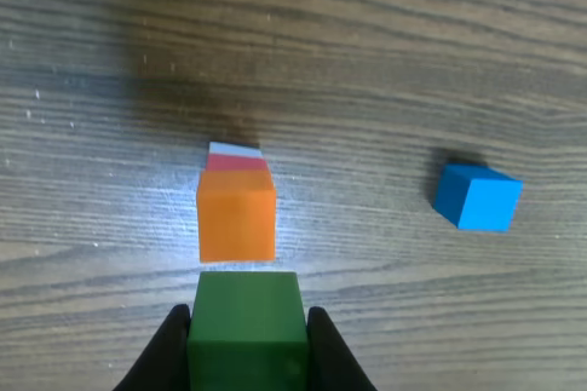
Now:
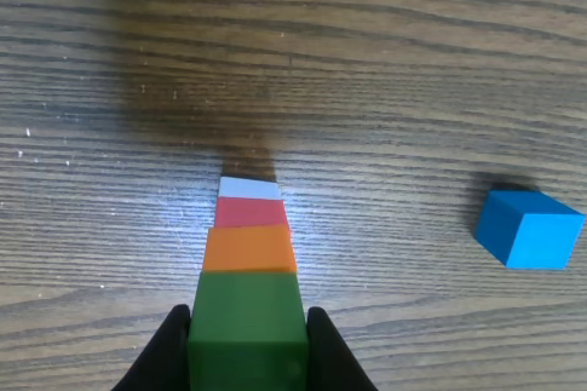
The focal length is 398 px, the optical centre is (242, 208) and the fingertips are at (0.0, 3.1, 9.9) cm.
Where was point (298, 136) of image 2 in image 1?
[280, 108]
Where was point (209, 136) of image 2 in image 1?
[202, 105]
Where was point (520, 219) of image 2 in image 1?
[469, 184]
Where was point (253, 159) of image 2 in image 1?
[240, 127]
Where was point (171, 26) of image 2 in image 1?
[172, 4]
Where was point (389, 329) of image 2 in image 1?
[358, 294]
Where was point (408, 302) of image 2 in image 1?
[376, 267]
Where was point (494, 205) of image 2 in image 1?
[449, 176]
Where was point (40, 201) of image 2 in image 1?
[44, 160]
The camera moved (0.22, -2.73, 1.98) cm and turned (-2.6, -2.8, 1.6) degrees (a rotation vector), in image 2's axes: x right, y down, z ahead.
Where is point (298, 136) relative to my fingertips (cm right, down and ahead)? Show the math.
Match in image 1: (280, 108)
Lens distortion: small
Corrected for the turn = (280, 108) rotated by (2.6, 2.8, -1.6) degrees = (297, 87)
Parallax in y = 87 - 136 = -49 px
Pixels from centre = 87 - 208 = -121 px
Depth = (focal length * move down - pixels from centre * move ahead) / parallax = (398 * (-2.73) - (-121) * 1.98) / (-49) = (-1086.54 - (-239.58)) / (-49) = -846.96 / (-49) = 17.3 cm
Right of the camera = (x - centre x) * depth / focal length = (298 - 242) * 17.3 / 398 = 2.4 cm
Down from the camera = (y - centre y) * depth / focal length = (136 - 208) * 17.3 / 398 = -3.1 cm
Offset = (right, down, depth) - fingertips = (2.4, -3.1, 17.3) - (0.0, 3.1, 9.9) = (2.4, -6.2, 7.4) cm
Between the fingers? no
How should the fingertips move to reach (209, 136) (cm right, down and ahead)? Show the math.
Match in image 1: (202, 105)
Lens distortion: small
Corrected for the turn = (202, 105) rotated by (2.6, 2.8, -1.6) degrees = (218, 87)
Parallax in y = 87 - 136 = -49 px
Pixels from centre = 87 - 208 = -121 px
Depth = (focal length * move down - pixels from centre * move ahead) / parallax = (398 * (-2.73) - (-121) * 1.98) / (-49) = (-1086.54 - (-239.58)) / (-49) = -846.96 / (-49) = 17.3 cm
Right of the camera = (x - centre x) * depth / focal length = (209 - 242) * 17.3 / 398 = -1.4 cm
Down from the camera = (y - centre y) * depth / focal length = (136 - 208) * 17.3 / 398 = -3.1 cm
Offset = (right, down, depth) - fingertips = (-1.4, -3.1, 17.3) - (0.0, 3.1, 9.9) = (-1.4, -6.2, 7.4) cm
Between the fingers? no
